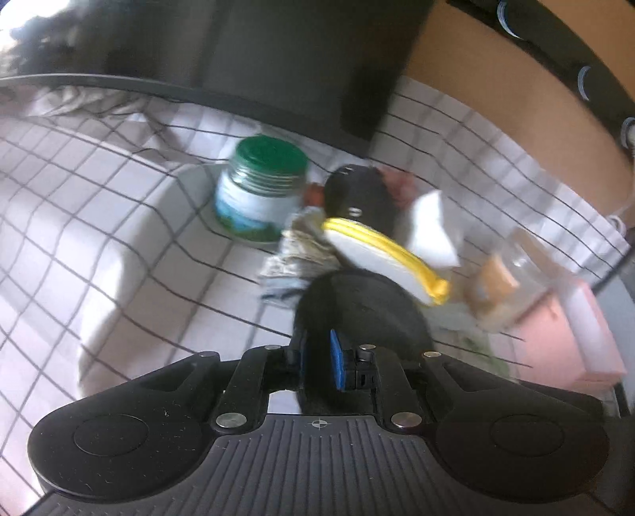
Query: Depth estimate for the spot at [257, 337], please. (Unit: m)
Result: 0.201 metres
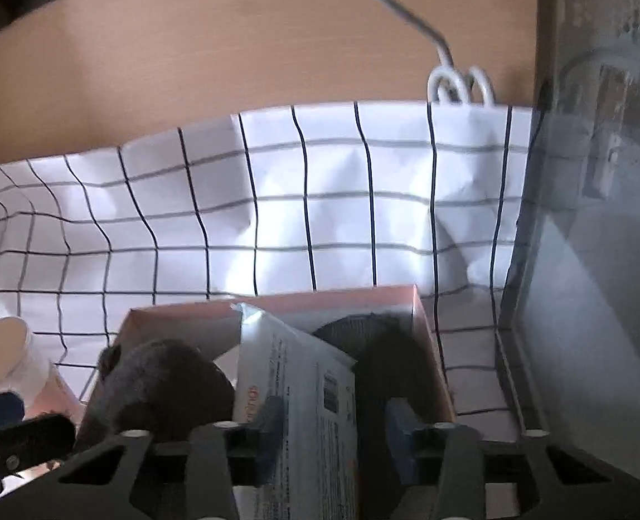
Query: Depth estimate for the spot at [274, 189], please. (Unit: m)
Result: 0.296 metres
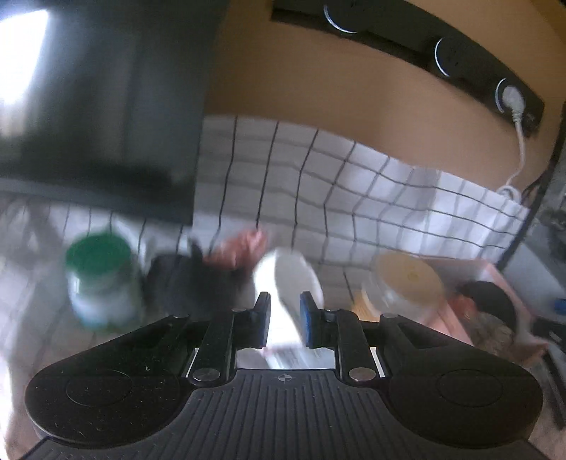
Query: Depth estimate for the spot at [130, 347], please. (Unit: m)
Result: 0.063 metres
